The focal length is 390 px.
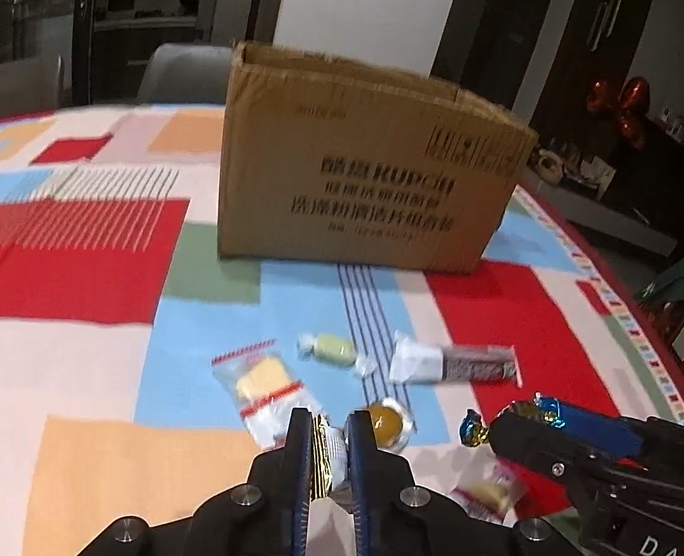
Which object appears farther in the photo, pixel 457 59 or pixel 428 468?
pixel 457 59

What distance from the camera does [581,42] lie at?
73.07 inches

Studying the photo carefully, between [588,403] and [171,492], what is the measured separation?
31.4 cm

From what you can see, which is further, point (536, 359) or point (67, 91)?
point (67, 91)

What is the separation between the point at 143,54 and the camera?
259.1cm

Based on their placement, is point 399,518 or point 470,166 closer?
point 399,518

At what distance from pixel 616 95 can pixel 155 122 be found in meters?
2.87

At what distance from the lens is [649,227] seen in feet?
8.08

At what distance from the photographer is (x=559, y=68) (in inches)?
79.07

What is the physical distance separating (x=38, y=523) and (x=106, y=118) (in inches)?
24.27

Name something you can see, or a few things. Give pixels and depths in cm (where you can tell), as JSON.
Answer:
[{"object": "open cardboard box", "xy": [367, 171], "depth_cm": 27.0}, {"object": "patchwork cloth", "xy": [49, 272], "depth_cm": 24.6}, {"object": "yellow biscuit bag", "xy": [265, 384], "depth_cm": 21.1}, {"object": "pale green candy", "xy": [332, 352], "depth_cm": 24.1}, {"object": "gold-and-white wrapped snack", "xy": [325, 457]}, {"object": "long dark-and-white packet", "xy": [452, 365], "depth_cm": 24.9}]

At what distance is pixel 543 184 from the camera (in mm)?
2132

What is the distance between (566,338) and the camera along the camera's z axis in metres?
0.33

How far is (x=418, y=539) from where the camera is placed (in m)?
0.06

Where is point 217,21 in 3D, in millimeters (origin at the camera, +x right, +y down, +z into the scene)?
(-486, -1058, 1280)

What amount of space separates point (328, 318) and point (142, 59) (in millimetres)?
3441

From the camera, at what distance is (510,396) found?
25.7 centimetres

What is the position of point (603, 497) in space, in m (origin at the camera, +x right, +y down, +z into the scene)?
(0.074, 0.058, 0.077)
